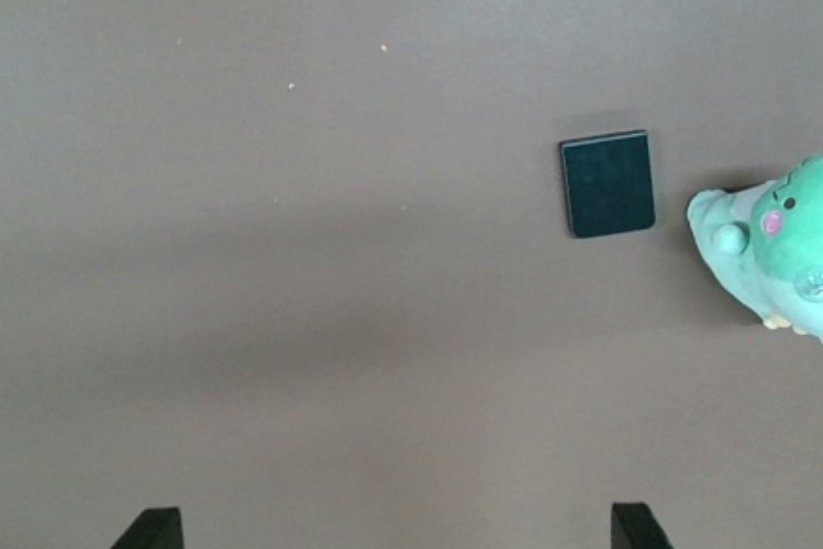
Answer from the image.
### Would the test x > width / 2 evaluate to true for the green dinosaur plush?
yes

### If you were aiming the camera, would you swing it right or left to put the green dinosaur plush dead centre?
right

